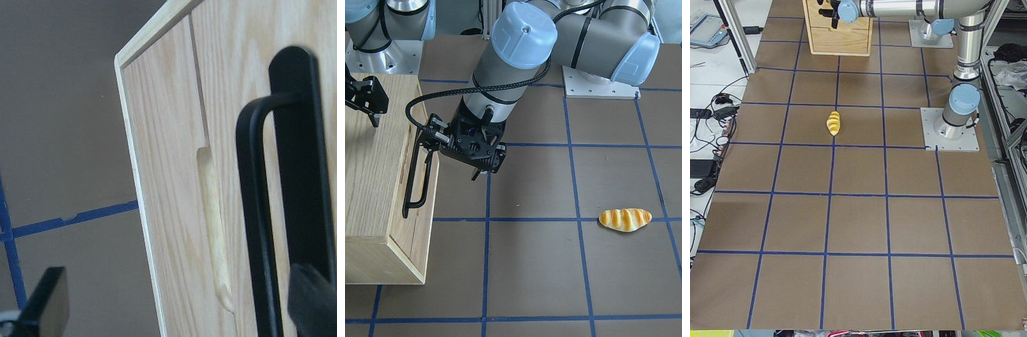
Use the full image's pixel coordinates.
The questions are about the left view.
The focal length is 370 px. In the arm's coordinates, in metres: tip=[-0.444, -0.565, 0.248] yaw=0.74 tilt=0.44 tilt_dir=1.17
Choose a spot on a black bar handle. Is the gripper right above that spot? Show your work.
Black bar handle: at (298, 158)
Spot straight below the gripper: (74, 219)
Gap right in the picture ≈ 0.065 m
Gap up in the picture ≈ 0.052 m
Picture right, in the arm's axes = (cos(yaw), sin(yaw)) = (cos(0.74), sin(0.74)) = (0.738, 0.674)
Picture up, in the arm's axes = (-sin(yaw), cos(yaw)) = (-0.674, 0.738)
Move = gap right × picture right + gap up × picture up = 0.065 × (0.738, 0.674) + 0.052 × (-0.674, 0.738) = (0.013, 0.082) m
Target = tip + move = (-0.444, -0.565) + (0.013, 0.082) = (-0.431, -0.483) m
Length of the move = √(0.013² + 0.082²) = 0.083 m
Lined up (within 0.02 m)? 0.083 ≥ 0.02, so no
